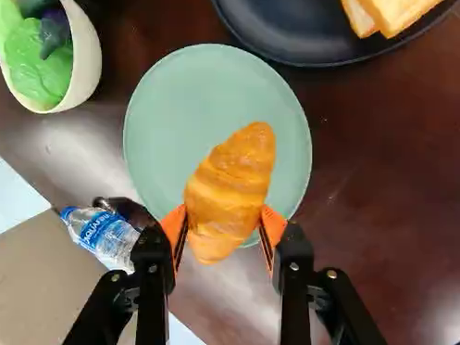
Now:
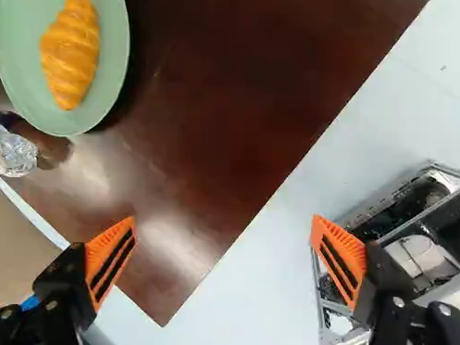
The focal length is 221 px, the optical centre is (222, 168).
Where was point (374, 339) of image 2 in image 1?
on the gripper
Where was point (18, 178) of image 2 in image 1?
hidden
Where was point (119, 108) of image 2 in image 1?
hidden
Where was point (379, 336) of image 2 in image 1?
on the gripper
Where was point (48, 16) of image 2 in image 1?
[195, 127]
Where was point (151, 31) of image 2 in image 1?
[331, 155]
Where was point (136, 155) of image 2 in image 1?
hidden
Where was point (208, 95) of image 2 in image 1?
[405, 229]
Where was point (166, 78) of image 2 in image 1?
[346, 204]
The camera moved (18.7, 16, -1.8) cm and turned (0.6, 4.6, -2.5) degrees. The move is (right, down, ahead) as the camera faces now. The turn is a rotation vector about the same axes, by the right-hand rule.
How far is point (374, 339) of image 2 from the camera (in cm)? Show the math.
Match in image 1: it moves with the camera, so can't triangulate
Depth ≈ 8.8 cm
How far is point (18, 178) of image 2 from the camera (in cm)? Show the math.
Match in image 1: hidden, so can't triangulate
Depth ≈ 39.3 cm
